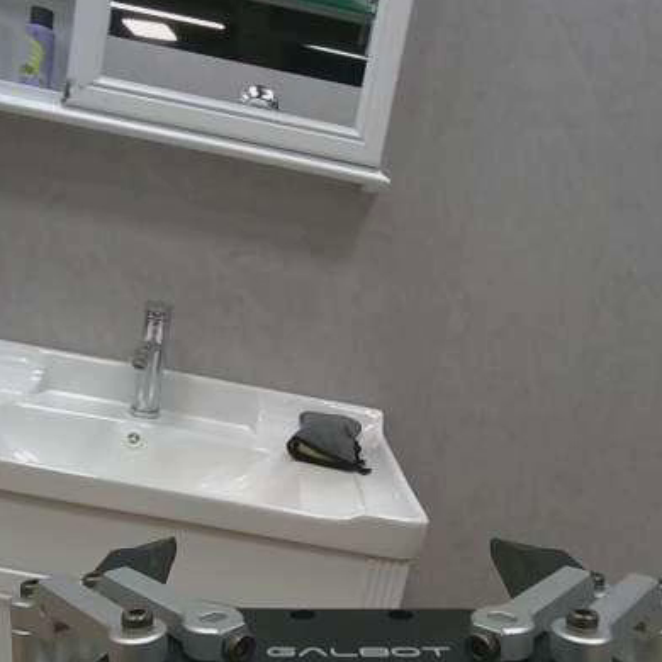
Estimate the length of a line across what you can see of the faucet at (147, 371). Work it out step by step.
Physical size ≈ 19.2 cm
Edges: (142, 416), (155, 301)
Apparent size = √((155 − 142)² + (416 − 301)²) = 116 px
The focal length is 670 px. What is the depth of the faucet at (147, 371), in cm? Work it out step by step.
Distance from the camera = focal length × physical size ÷ apparent size = 670 × 19.2 ÷ 116 = 110.9 cm
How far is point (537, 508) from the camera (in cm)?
122.7
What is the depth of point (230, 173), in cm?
110.1
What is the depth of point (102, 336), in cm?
114.8
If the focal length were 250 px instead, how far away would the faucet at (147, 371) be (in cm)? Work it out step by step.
Distance from the camera = focal length × physical size ÷ apparent size = 250 × 19.2 ÷ 116 = 41.4 cm
